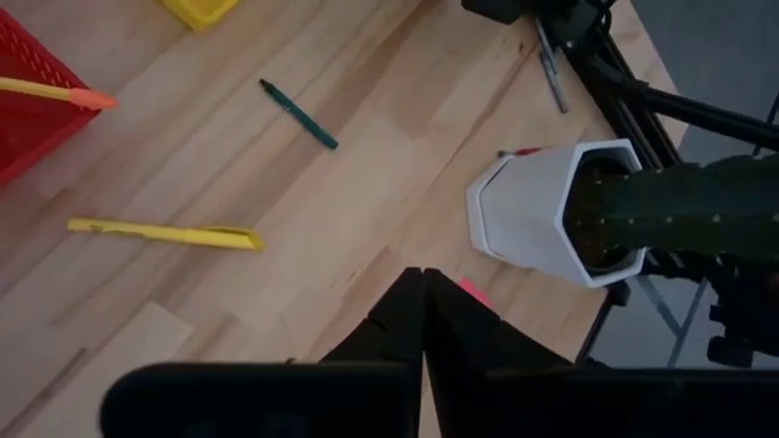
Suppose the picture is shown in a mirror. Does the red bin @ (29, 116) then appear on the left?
No
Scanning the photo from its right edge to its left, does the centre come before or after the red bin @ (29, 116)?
Before
